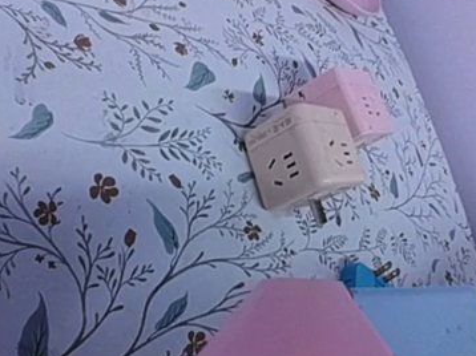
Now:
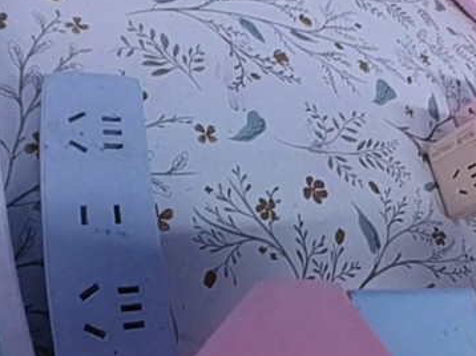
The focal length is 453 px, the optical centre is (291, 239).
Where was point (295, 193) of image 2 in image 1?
[80, 193]
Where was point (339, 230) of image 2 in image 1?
[130, 231]
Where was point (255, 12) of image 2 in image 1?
out of view
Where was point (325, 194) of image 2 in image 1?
[115, 192]
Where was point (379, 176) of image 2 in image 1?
[183, 168]
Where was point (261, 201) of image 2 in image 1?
[40, 204]
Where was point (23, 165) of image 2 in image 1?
out of view
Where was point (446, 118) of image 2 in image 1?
[273, 102]
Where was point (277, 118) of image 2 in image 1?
[67, 111]
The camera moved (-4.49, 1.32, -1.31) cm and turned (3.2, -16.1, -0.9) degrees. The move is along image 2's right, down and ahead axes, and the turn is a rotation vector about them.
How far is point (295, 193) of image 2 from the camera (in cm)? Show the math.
Same point in image 1: (80, 193)
Lens distortion: too large to triangulate
Estimated depth ≈ 24.4 cm
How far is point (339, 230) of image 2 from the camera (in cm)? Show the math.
Same point in image 1: (130, 231)
Lens distortion: too large to triangulate
Estimated depth ≈ 25.2 cm
